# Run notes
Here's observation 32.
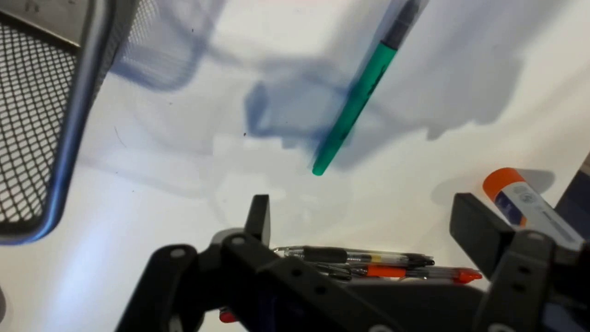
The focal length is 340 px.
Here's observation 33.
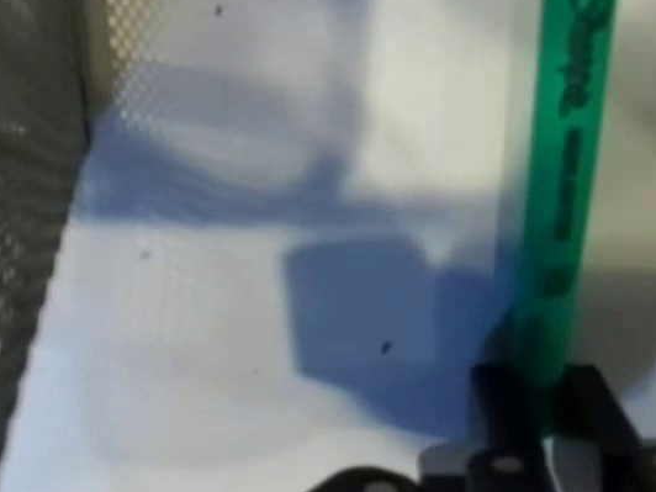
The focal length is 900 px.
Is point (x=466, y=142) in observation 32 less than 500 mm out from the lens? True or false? true
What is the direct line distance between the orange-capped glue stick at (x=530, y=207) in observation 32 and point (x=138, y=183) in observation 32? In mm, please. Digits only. 258
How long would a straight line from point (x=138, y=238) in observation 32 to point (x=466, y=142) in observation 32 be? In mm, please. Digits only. 247
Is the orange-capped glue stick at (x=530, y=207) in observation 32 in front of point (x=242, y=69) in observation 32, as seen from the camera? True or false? false
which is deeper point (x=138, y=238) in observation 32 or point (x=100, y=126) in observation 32 point (x=138, y=238) in observation 32
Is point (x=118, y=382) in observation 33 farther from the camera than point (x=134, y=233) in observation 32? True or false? false
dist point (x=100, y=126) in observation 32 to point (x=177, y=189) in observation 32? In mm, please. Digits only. 61
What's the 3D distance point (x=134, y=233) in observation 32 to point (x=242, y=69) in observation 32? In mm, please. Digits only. 150
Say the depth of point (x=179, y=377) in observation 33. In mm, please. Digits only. 171
